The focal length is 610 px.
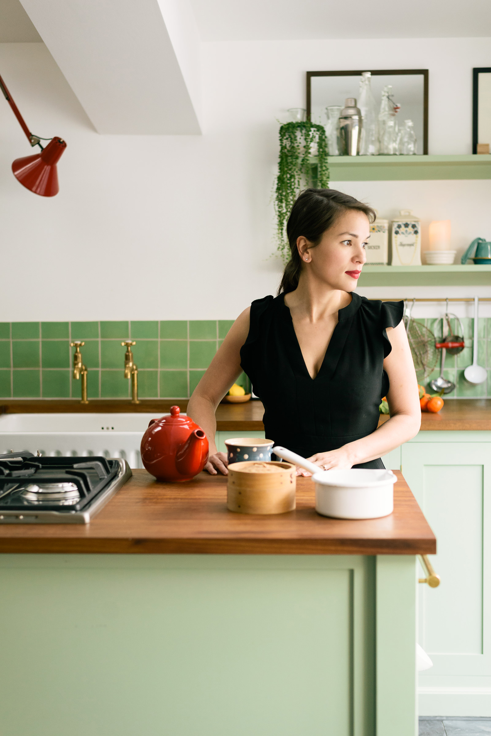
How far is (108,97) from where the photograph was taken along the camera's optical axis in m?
2.59

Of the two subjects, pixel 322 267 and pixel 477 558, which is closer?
pixel 322 267

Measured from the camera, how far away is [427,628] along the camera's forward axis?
2244mm

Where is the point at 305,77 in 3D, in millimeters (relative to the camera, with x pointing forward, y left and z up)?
(2982, -290, 1414)

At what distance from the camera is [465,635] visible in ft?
7.38

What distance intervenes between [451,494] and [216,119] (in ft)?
6.72

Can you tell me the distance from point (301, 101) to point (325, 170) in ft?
1.57

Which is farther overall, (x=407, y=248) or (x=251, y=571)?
(x=407, y=248)

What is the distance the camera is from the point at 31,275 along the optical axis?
10.1 ft

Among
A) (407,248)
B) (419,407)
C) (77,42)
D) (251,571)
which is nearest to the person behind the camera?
(251,571)

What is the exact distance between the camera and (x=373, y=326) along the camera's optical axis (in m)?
1.58

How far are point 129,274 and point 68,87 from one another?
95 centimetres

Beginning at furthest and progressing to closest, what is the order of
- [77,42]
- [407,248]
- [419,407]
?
[407,248], [77,42], [419,407]

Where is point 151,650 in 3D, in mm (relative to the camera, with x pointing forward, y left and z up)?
(1018, 156, -470)

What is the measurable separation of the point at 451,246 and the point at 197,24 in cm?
158

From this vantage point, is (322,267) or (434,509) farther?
(434,509)

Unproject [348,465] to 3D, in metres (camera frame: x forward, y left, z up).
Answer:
(1.35, -0.23, -0.22)

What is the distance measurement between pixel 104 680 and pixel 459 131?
2.87m

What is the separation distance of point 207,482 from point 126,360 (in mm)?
1672

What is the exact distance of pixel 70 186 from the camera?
3033 mm

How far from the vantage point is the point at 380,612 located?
3.22ft

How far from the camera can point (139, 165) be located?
301 centimetres

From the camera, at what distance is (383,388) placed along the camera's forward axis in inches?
63.7
